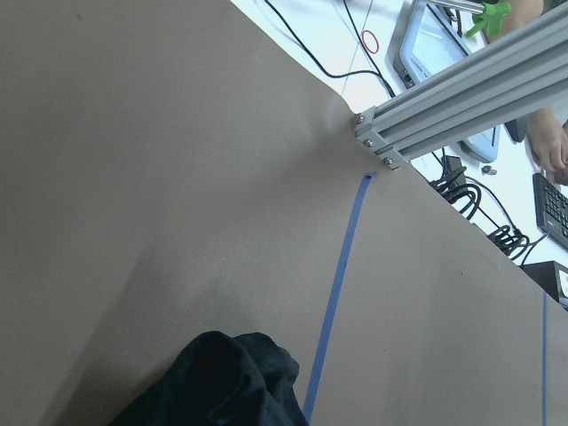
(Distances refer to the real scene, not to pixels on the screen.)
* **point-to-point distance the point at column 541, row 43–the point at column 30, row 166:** 34.6cm
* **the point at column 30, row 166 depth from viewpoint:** 24.1cm
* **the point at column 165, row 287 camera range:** 27.2cm
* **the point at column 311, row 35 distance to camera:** 60.1cm
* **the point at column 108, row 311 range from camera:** 24.8cm
